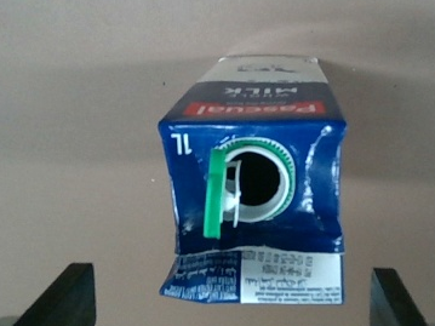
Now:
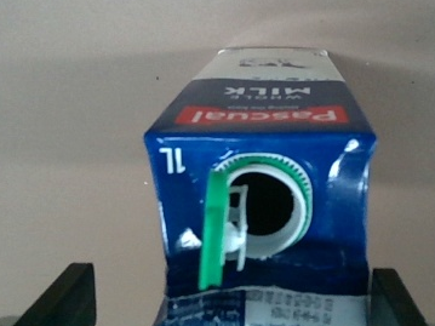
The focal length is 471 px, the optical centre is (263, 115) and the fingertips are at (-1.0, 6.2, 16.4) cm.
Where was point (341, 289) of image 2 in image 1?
[318, 247]
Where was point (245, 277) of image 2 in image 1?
[241, 239]
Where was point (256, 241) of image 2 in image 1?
[248, 209]
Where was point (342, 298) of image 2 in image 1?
[320, 255]
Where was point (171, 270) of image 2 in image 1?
[180, 233]
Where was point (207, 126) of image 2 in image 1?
[209, 117]
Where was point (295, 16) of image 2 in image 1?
[288, 27]
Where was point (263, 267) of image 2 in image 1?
[255, 230]
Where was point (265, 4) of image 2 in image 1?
[261, 16]
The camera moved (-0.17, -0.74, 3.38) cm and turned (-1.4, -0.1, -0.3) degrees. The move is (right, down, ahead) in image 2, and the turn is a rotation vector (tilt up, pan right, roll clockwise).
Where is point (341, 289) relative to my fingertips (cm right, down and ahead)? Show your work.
Same point in image 1: (318, 247)
Lens distortion: small
Without the rotation = (318, 247) rotated by (1.4, 0.1, 0.3) degrees = (318, 235)
Parallax in y = 235 − 289 = -54 px
Pixels from centre = 235 − 115 = 120 px
Depth = (focal length × move down − pixels from centre × move ahead) / parallax = (471 × (-0.74) − 120 × 3.38) / (-54) = (-348.54 − 405.6) / (-54) = -754.14 / (-54) = 14.0 cm
Right of the camera = (x − centre x) × depth / focal length = (341 − 263) × 14.0 / 471 = 2.3 cm
Down from the camera = (y − centre y) × depth / focal length = (289 − 115) × 14.0 / 471 = 5.2 cm
From the fingertips = (right, down, depth) − fingertips = (2.3, 5.2, 14.0) − (-1.0, 6.2, 16.4) = (3.3, -1.0, -2.4) cm
If I closed now, would that point be between the fingertips? maybe
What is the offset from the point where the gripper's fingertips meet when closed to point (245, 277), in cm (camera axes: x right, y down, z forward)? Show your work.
Same point in image 1: (241, 239)
Lens distortion: small
Without the rotation = (241, 239) rotated by (1.4, 0.1, 0.3) degrees = (241, 227)
Parallax in y = 227 − 277 = -50 px
Pixels from centre = 227 − 115 = 112 px
Depth = (focal length × move down − pixels from centre × move ahead) / parallax = (471 × (-0.74) − 112 × 3.38) / (-50) = (-348.54 − 378.56) / (-50) = -727.1 / (-50) = 14.5 cm
Right of the camera = (x − centre x) × depth / focal length = (245 − 263) × 14.5 / 471 = -0.6 cm
Down from the camera = (y − centre y) × depth / focal length = (277 − 115) × 14.5 / 471 = 5.0 cm
From the fingertips = (right, down, depth) − fingertips = (-0.6, 5.0, 14.5) − (-1.0, 6.2, 16.4) = (0.4, -1.2, -1.9) cm
If I closed now, would that point be between the fingertips? maybe
